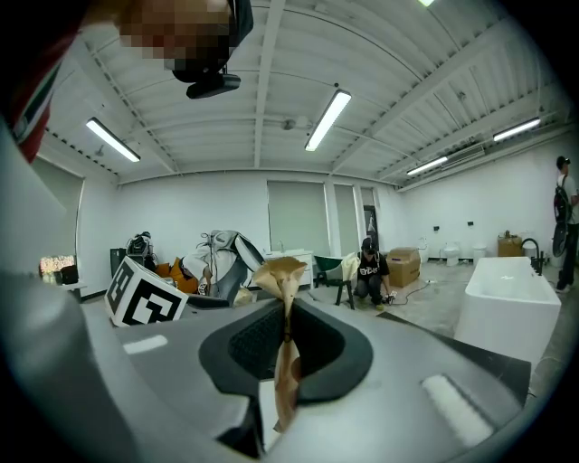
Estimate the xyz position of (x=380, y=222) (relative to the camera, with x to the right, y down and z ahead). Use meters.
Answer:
(2.811, -0.271, 3.745)

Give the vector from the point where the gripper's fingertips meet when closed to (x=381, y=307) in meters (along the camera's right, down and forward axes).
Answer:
(1.283, 0.991, 1.432)

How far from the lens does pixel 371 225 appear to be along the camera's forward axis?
12.910 feet

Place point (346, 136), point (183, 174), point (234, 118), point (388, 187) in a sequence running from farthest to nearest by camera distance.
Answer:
point (388, 187) → point (183, 174) → point (346, 136) → point (234, 118)

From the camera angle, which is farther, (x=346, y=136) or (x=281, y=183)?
(x=281, y=183)

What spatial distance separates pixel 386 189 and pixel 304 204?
3.069 m

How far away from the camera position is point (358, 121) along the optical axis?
1.741 meters

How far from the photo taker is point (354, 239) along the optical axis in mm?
3635

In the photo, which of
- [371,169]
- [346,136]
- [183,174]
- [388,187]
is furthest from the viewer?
[388,187]

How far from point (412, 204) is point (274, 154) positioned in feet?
15.293

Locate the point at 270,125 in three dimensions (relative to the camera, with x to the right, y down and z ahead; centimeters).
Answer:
(-30.2, -169.5, 183.9)

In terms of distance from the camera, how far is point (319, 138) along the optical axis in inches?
71.29

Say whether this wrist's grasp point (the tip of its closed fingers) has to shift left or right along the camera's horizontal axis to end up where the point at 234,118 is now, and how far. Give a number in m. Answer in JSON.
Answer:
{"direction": "left", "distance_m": 0.789}

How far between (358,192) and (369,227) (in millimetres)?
1159

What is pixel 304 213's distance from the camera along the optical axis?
10.906ft

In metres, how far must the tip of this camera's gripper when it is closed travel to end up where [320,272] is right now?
3.003

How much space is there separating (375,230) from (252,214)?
374.8 centimetres

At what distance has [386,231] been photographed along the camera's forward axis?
3.798 m

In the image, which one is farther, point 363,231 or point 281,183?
point 363,231

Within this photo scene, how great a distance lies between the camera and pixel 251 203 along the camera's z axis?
2.915m

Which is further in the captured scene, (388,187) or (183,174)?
(388,187)

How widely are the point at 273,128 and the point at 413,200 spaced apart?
4.786 metres

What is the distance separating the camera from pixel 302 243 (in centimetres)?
327.2

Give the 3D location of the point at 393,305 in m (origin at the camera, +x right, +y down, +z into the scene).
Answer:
(1.539, 1.090, 1.589)

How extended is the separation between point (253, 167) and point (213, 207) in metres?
1.225

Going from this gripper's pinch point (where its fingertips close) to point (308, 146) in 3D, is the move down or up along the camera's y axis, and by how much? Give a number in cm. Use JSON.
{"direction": "up", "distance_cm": 143.9}

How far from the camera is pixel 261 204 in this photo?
2.971 metres
